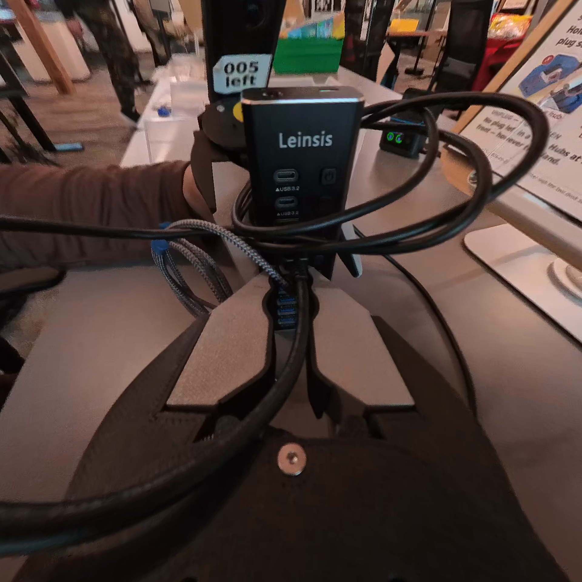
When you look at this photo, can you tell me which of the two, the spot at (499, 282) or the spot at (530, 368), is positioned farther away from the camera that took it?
The spot at (499, 282).
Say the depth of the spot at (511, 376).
Around 7.6 inches.
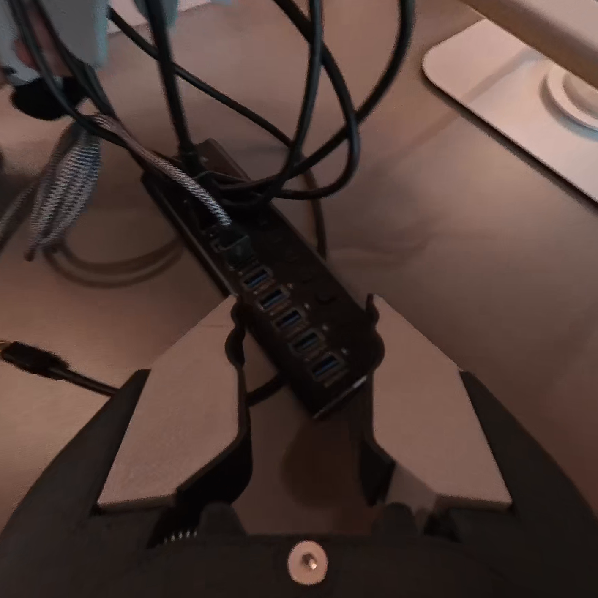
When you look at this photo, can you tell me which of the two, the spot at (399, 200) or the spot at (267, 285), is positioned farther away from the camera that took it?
The spot at (399, 200).
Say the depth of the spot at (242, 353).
Around 4.6 inches.
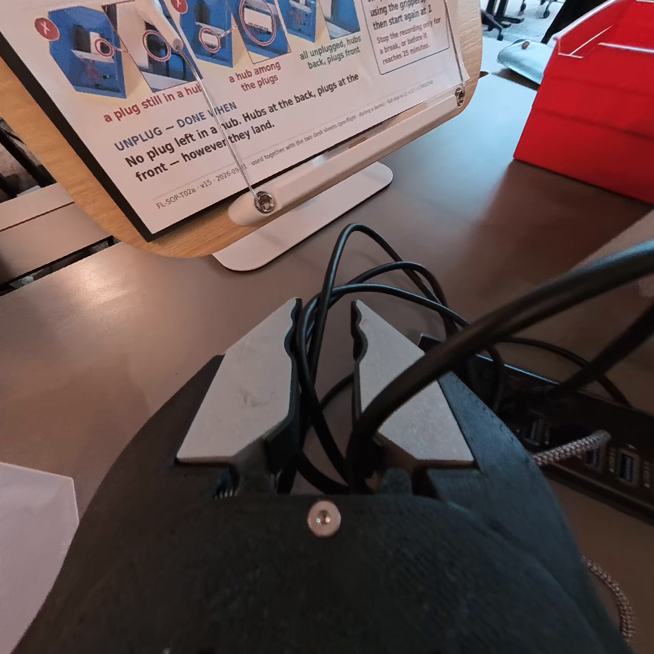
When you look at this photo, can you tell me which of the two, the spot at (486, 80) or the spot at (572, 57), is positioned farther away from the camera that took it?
The spot at (486, 80).
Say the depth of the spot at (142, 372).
Around 8.1 inches.
